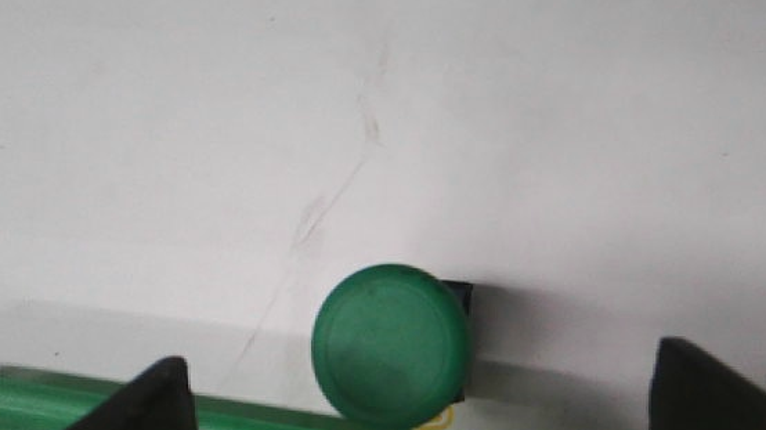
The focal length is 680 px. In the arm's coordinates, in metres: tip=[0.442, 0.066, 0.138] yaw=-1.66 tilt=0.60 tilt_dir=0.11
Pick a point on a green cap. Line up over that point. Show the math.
Green cap: pixel (390, 332)
Where the gripper would land: (458, 392)
Gap right in the picture ≈ -0.016 m
Gap up in the picture ≈ 0.015 m
Picture right, in the arm's axes = (cos(yaw), sin(yaw)) = (cos(-1.66), sin(-1.66)) = (-0.089, -0.996)
Picture up, in the arm's axes = (-sin(yaw), cos(yaw)) = (0.996, -0.089)
Move = gap right × picture right + gap up × picture up = -0.016 × (-0.089, -0.996) + 0.015 × (0.996, -0.089) = (0.016, 0.015) m
Target = tip + move = (0.442, 0.066) + (0.016, 0.015) = (0.458, 0.081) m
Distance to move = √(0.016² + 0.015²) = 0.022 m
Lined up before moving (within 0.02 m)? 0.022 ≥ 0.02, so no
